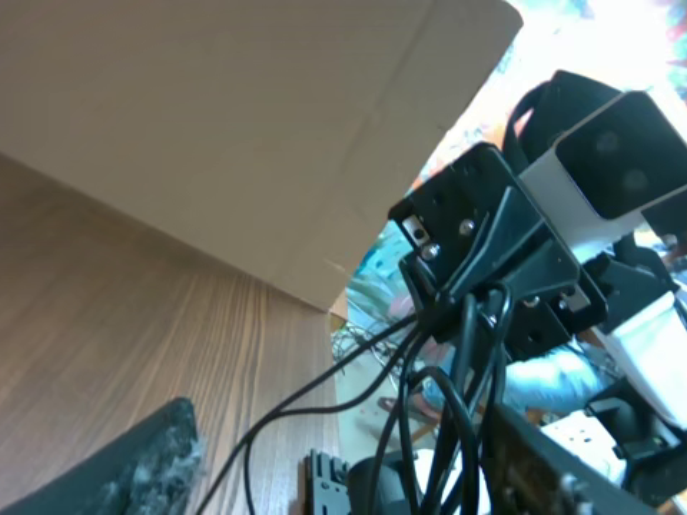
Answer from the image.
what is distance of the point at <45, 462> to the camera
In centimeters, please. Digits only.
43.7
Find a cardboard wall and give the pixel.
<203, 116>
